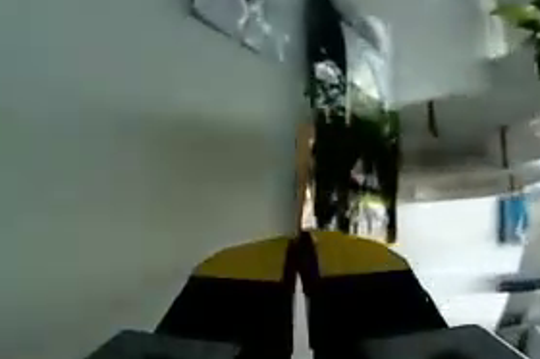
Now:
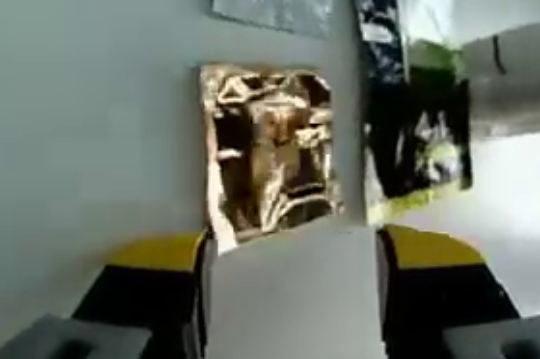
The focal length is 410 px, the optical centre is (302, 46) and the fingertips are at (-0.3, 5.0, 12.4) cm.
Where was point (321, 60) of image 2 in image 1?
[276, 84]
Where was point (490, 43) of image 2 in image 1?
[425, 107]
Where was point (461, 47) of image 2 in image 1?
[397, 108]
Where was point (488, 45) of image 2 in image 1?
[423, 108]
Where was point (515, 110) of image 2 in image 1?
[442, 171]
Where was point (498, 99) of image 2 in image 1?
[427, 160]
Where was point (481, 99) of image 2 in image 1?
[410, 159]
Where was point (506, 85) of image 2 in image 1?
[435, 148]
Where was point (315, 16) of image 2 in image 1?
[275, 42]
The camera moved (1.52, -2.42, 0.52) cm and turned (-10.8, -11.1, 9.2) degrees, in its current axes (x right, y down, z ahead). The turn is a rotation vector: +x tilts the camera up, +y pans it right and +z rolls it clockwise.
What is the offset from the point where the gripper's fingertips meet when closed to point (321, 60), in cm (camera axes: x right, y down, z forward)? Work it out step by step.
Match in image 1: (276, 84)
Lens distortion: small
Corrected for the turn = (276, 84) rotated by (10.8, 11.1, -9.2) degrees = (356, 4)
Disparity in y = 4 − 60 = -56 px
Pixels from centre = 4 − 46 = -42 px
Depth = (focal length × move down − pixels from centre × move ahead) / disparity = (410 × (-2.42) − (-42) × 0.52) / (-56) = (-992.2 − (-21.84)) / (-56) = -970.36 / (-56) = 17.3 cm
Right of the camera = (x − centre x) × depth / focal length = (321 − 302) × 17.3 / 410 = 0.8 cm
Down from the camera = (y − centre y) × depth / focal length = (60 − 46) × 17.3 / 410 = 0.6 cm
Offset = (right, down, depth) − fingertips = (0.8, 0.6, 17.3) − (-0.3, 5.0, 12.4) = (1.1, -4.4, 4.9) cm
If I closed now, would that point be between the fingertips? no
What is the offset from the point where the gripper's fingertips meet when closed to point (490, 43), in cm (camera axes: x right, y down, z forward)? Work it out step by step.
Match in image 1: (425, 107)
Lens distortion: large, but it has little effect on this depth
Corrected for the turn = (425, 107) rotated by (10.8, 11.1, -9.2) degrees = (520, 2)
Disparity in y = 2 − 43 = -41 px
Pixels from centre = 2 − 46 = -44 px
Depth = (focal length × move down − pixels from centre × move ahead) / disparity = (410 × (-2.42) − (-44) × 0.52) / (-41) = (-992.2 − (-22.88)) / (-41) = -969.32 / (-41) = 23.6 cm
Right of the camera ≈ 11.7 cm
Down from the camera ≈ -0.2 cm
Offset = (right, down, depth) − fingertips = (11.7, -0.2, 23.6) − (-0.3, 5.0, 12.4) = (12.0, -5.2, 11.2) cm
If I closed now, would that point be between the fingertips? no
